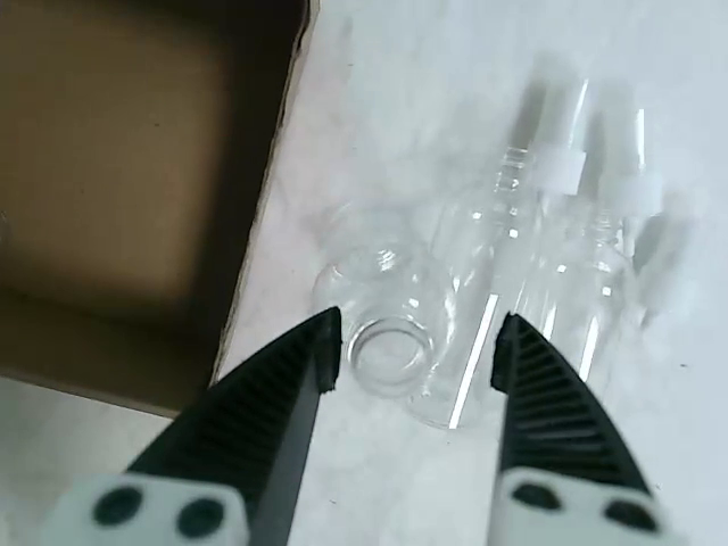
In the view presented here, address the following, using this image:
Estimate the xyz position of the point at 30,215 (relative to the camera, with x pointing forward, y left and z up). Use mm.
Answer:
(211, 134, 20)

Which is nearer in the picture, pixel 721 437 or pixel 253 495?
pixel 253 495

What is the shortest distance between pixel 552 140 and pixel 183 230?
0.154 metres

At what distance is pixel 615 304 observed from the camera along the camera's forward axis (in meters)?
0.231

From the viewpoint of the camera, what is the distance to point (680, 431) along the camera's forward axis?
0.252m

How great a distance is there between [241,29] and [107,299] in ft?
0.406

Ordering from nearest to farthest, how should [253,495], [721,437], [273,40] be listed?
[253,495] → [273,40] → [721,437]

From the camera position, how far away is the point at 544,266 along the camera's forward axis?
22.6cm

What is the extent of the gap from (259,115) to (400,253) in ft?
0.264

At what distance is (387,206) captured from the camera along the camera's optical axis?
8.56 inches

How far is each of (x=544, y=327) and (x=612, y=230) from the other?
0.051 metres

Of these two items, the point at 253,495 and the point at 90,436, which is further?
the point at 90,436

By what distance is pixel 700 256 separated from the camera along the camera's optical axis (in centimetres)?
22.5

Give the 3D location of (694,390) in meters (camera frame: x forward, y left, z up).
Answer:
(0.245, -0.159, -0.059)

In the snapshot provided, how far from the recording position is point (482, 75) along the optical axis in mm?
204

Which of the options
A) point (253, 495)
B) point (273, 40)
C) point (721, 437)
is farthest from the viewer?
point (721, 437)

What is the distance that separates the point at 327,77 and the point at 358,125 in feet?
0.072

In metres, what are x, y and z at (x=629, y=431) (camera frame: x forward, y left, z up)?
(0.252, -0.131, -0.080)

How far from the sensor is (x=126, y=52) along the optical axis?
19.5cm

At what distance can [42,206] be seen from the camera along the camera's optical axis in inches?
8.28

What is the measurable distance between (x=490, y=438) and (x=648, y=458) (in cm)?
8.1

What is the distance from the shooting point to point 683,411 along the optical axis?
0.815ft
